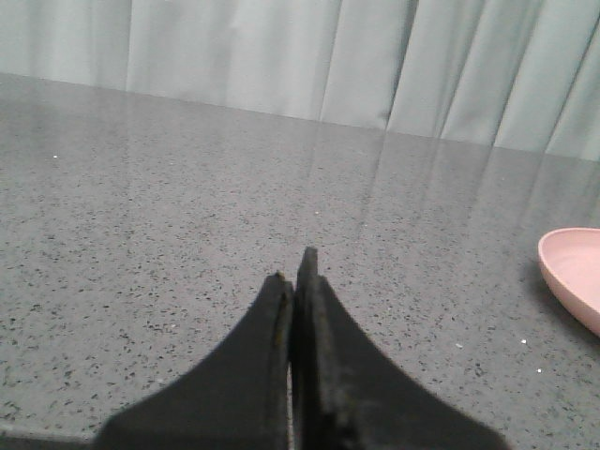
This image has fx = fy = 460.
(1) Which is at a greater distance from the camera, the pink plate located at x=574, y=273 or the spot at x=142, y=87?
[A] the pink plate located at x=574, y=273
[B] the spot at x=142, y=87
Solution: [B] the spot at x=142, y=87
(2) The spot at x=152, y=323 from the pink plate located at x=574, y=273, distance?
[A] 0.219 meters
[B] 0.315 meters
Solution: [B] 0.315 meters
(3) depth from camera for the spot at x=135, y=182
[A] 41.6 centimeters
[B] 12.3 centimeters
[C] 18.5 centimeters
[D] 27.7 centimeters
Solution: [A] 41.6 centimeters
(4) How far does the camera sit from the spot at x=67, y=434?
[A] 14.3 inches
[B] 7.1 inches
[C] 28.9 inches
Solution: [B] 7.1 inches
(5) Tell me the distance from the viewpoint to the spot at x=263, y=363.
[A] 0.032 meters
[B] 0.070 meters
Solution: [B] 0.070 meters
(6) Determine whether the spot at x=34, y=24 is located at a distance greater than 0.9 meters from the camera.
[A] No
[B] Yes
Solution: [A] No
